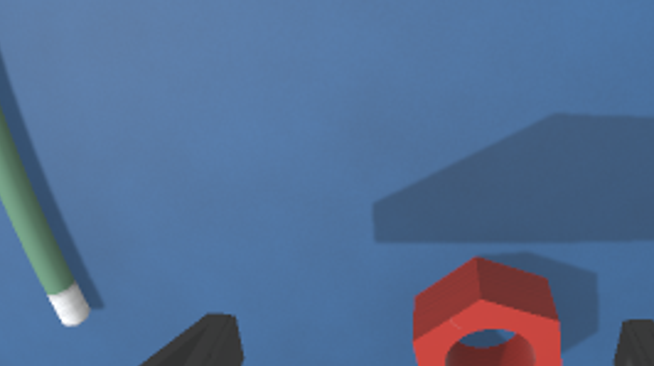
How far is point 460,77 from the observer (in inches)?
4.50

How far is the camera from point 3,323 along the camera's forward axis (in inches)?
6.72

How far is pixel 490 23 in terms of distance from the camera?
10.9cm

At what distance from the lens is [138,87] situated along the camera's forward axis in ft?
0.416

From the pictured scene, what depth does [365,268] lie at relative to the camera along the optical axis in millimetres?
138

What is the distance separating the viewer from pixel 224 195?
5.32 inches

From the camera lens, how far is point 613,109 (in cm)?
11.1

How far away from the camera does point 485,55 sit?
0.366 feet

